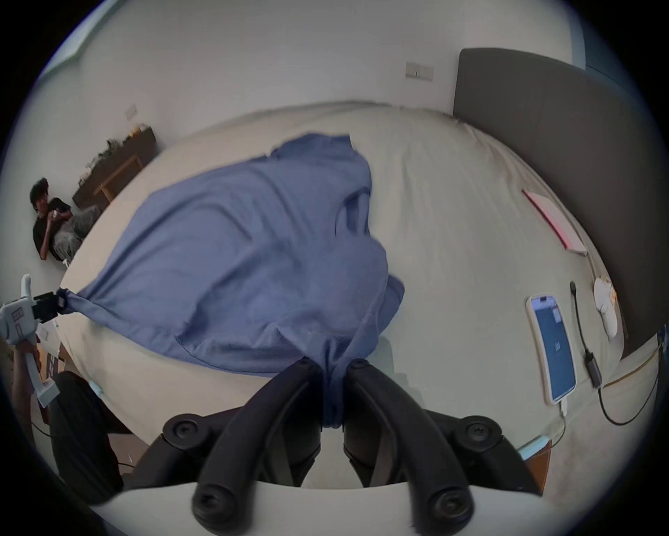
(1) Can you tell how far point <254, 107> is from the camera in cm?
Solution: I'd estimate 93.4 centimeters.
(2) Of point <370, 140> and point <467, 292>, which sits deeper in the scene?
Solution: Looks like point <370, 140>.
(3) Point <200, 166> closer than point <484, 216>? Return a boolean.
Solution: False
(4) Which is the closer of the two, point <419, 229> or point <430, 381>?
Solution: The nearer one is point <430, 381>.
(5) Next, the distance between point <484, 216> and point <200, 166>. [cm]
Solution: Approximately 76.3 centimeters.
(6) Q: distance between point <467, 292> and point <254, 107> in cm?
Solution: ~146.9 centimeters
